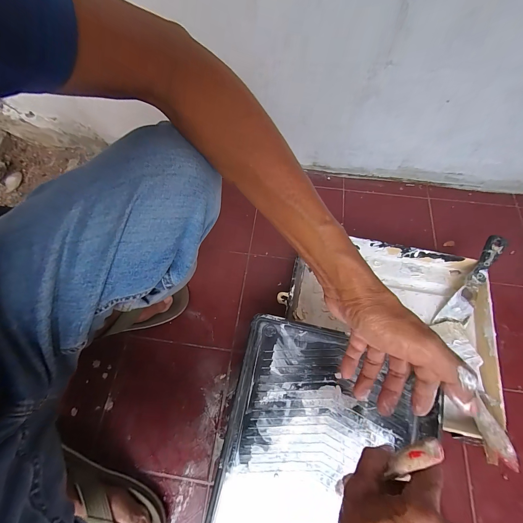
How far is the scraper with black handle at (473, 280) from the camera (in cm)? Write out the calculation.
Endpoints: (500, 236), (440, 323)
True size ≈ 18.8 cm
Size in pixels = sqrt((500 - 440)^2 + (323 - 236)^2) = 106 px
Focal length ≈ 260 px
Depth = focal length * true size / size in pixels = 260 * 18.8 / 106 = 46.1 cm
